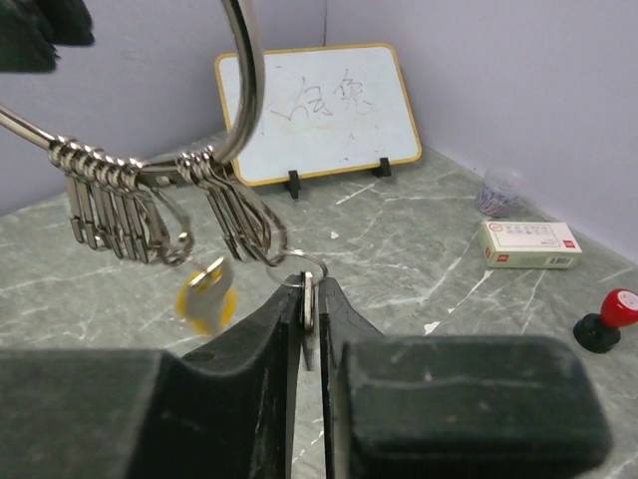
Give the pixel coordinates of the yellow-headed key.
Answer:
[207, 296]

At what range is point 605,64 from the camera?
468 mm

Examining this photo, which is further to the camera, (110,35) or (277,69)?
(277,69)

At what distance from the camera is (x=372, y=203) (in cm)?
59.1

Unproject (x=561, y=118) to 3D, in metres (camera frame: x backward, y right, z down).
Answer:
(-0.534, 0.324, -0.163)

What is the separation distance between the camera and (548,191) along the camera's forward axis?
1.957 ft

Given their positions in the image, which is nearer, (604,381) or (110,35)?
(604,381)

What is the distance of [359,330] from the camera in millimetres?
91

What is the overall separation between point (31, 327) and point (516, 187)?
63.2 cm

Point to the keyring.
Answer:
(246, 80)

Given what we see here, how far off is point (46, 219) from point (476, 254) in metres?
0.592

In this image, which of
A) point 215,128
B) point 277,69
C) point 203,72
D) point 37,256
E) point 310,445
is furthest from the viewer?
point 215,128

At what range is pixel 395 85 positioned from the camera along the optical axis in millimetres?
651

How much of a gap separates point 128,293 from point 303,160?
0.300 meters

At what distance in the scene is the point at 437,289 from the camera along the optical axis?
483 mm

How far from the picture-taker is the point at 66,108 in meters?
0.538

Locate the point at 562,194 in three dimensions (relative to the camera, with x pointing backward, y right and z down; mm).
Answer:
(-582, 354, -64)

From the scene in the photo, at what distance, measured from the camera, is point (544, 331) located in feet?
1.470

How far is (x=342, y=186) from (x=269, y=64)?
220 millimetres

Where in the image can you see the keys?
(130, 205)
